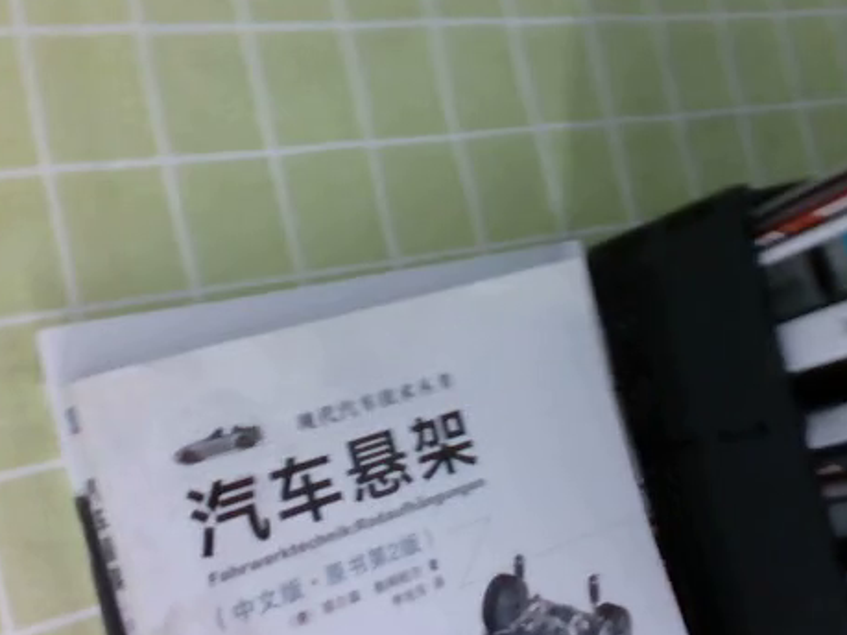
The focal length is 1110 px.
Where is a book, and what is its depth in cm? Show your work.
Location: (386, 552)
Edges: (129, 632), (643, 514)
Apparent span = √((643 - 129)² + (632 - 514)²) = 527 px
Physical span ≈ 19.4 cm
Depth = focal length · physical span / apparent span = 1110 · 19.4 / 527 = 40.9 cm
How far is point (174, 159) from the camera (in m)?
0.413
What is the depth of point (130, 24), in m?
0.417
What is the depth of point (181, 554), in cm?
35.0
